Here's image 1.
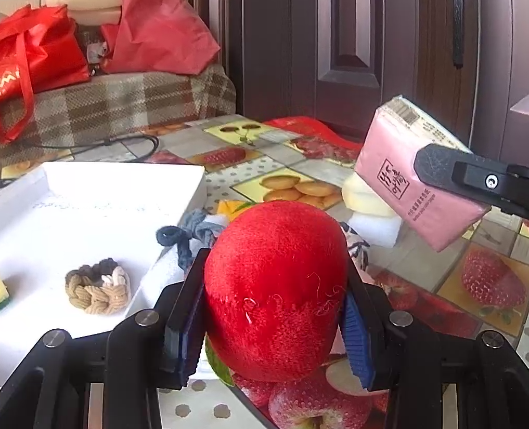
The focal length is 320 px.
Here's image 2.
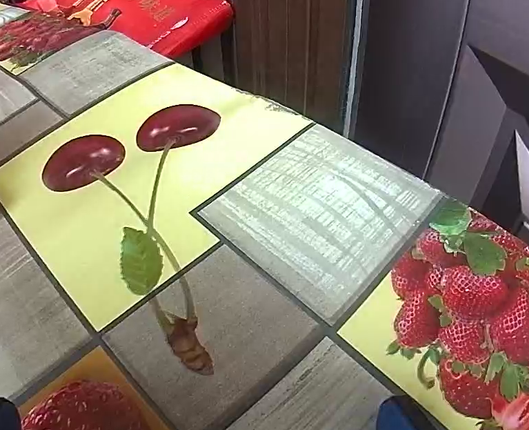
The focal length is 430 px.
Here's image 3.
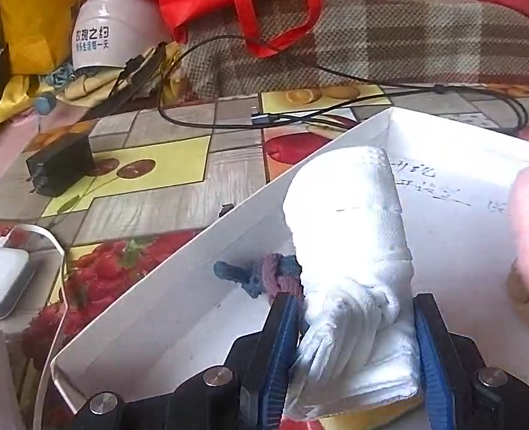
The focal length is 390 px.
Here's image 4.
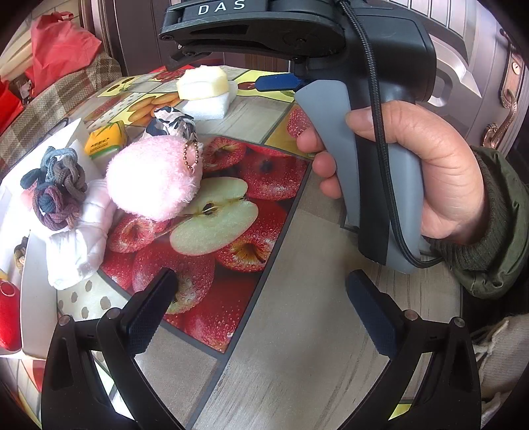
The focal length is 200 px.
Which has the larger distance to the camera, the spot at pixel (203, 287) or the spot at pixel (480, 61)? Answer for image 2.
The spot at pixel (480, 61)

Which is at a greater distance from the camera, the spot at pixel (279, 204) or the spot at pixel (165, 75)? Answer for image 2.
The spot at pixel (165, 75)

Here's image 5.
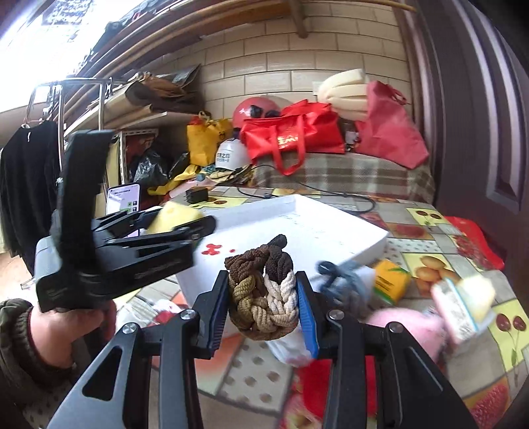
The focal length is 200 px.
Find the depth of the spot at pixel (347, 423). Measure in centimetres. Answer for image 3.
Approximately 12.4 centimetres

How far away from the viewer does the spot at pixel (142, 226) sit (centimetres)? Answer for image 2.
Approximately 15.2 centimetres

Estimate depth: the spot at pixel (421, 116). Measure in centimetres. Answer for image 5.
Approximately 59.2 centimetres

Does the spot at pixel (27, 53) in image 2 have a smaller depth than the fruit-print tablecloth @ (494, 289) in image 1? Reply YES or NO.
NO

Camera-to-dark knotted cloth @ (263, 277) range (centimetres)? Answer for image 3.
Approximately 15.2 centimetres

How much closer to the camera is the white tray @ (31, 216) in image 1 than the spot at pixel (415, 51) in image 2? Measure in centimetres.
6.1 centimetres

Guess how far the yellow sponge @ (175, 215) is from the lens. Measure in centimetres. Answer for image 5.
Approximately 19.6 centimetres

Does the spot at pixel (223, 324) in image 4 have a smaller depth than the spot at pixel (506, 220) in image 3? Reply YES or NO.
YES

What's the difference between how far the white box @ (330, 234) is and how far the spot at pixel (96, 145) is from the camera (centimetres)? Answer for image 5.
Approximately 28.8 centimetres

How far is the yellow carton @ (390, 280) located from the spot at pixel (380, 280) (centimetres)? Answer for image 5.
Approximately 1.3 centimetres

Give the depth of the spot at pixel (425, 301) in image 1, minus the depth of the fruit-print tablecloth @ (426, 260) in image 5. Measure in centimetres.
-4.1 centimetres

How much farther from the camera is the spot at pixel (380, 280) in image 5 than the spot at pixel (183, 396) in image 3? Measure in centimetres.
12.9 centimetres

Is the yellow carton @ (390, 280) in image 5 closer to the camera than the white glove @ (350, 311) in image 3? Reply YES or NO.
NO

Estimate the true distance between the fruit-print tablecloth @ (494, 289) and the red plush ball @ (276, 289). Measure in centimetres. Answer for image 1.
Approximately 23.8 centimetres

